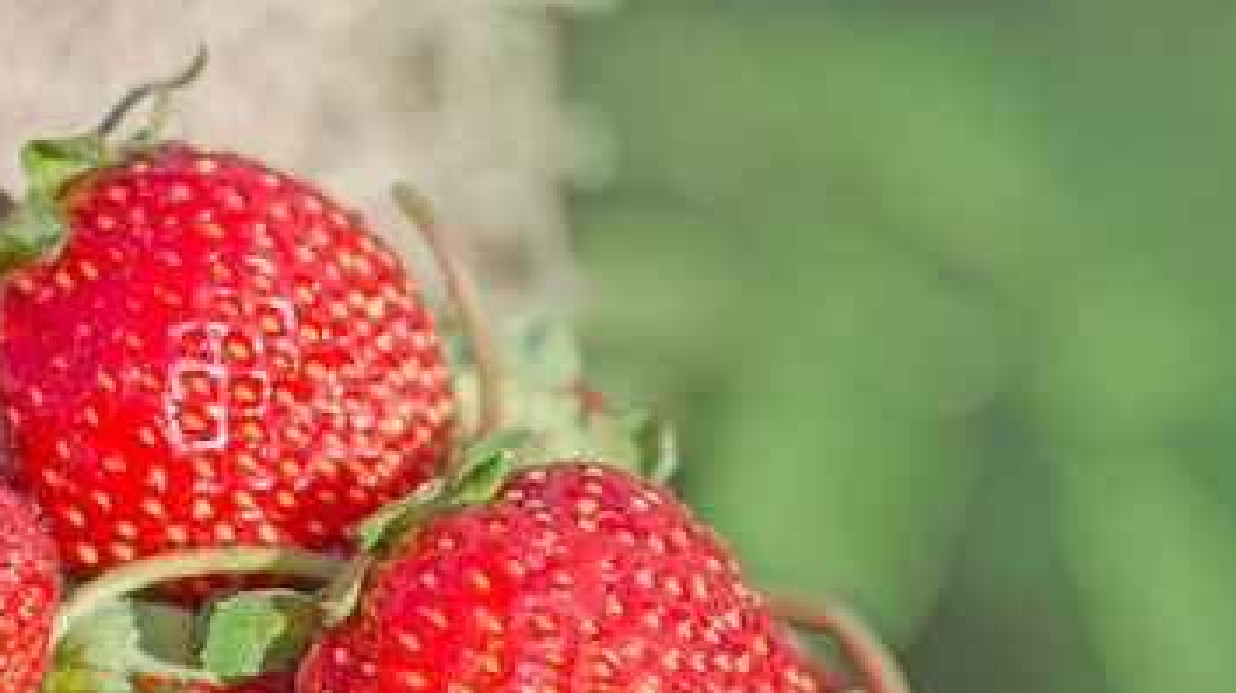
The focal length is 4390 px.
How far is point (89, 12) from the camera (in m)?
0.433
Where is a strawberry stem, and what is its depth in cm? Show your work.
Location: (190, 568)
Opposite edges: (61, 600), (341, 554)
Size in the image = sqrt((341 - 61)**2 + (600 - 554)**2) = 284 px
Actual size ~ 2.1 cm
Distance = focal length * actual size / size in the image = 4390 * 2.1 / 284 = 32.5 cm
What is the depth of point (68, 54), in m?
0.431
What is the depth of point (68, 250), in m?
0.325
